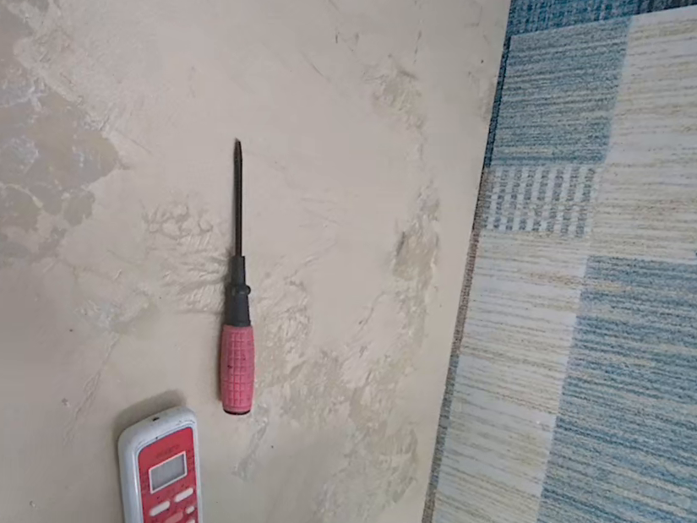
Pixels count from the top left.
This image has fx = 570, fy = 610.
- lens-to-pixel [502, 416] distance: 68 centimetres
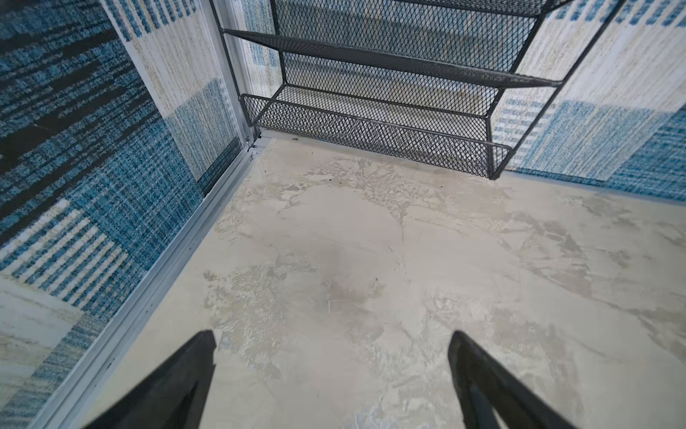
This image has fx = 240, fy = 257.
- lens-to-pixel [525, 215] distance: 34 centimetres
